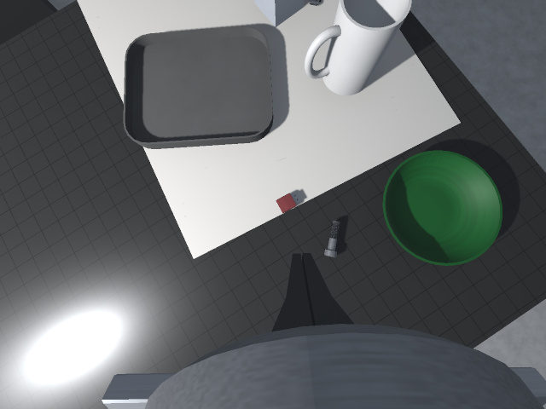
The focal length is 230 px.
| gripper translation to the tray at <198, 88> | 12.2cm to the left, 4.3cm up, 30.8cm forward |
| remaining stroke from fingertips to the mug at <357, 43> | 22.4cm |
| gripper tip distance to the point at <275, 73> | 32.6cm |
